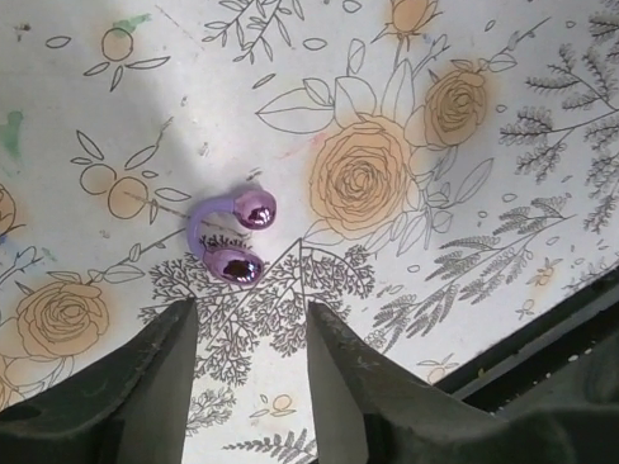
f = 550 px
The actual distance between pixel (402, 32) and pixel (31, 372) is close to 6.2 in.
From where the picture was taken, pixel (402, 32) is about 6.9 in away.
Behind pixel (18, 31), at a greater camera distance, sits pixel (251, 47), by 1.1 in.
